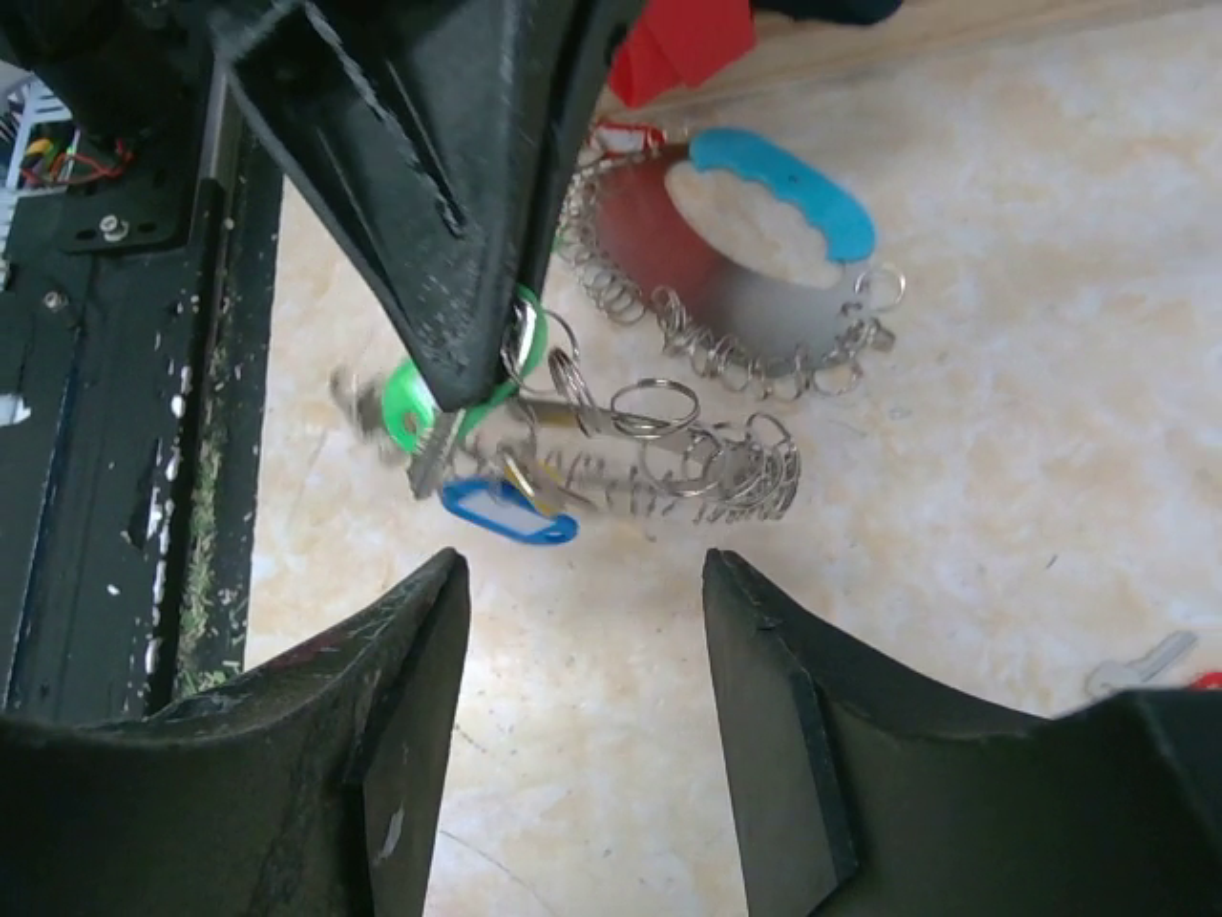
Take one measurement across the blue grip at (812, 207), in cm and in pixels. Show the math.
True size ≈ 11.5 cm
Endpoints: (702, 132), (873, 248)
Size in the image = √((873 − 702)² + (248 − 132)²) = 207 px
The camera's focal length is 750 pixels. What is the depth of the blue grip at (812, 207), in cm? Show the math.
Distance from the camera = focal length × true size / size in the image = 750 × 11.5 / 207 = 41.7 cm
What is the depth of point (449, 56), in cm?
13.9
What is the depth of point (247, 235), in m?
0.436
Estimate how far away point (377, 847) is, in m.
0.085
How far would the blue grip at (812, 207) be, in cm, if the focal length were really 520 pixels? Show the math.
Distance from the camera = focal length × true size / size in the image = 520 × 11.5 / 207 = 28.9 cm
